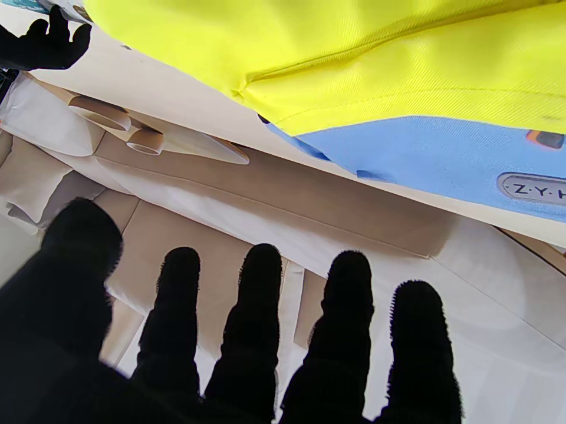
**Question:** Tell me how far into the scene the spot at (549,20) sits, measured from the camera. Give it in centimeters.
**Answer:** 10.9 cm.

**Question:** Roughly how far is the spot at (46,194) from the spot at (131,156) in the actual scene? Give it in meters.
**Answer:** 0.289 m.

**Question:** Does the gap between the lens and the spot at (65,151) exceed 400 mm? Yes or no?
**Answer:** Yes.

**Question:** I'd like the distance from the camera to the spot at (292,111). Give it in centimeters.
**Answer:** 24.4 cm.

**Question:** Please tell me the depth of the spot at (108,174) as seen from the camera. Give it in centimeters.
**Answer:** 72.1 cm.

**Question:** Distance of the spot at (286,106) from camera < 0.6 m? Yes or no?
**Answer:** Yes.

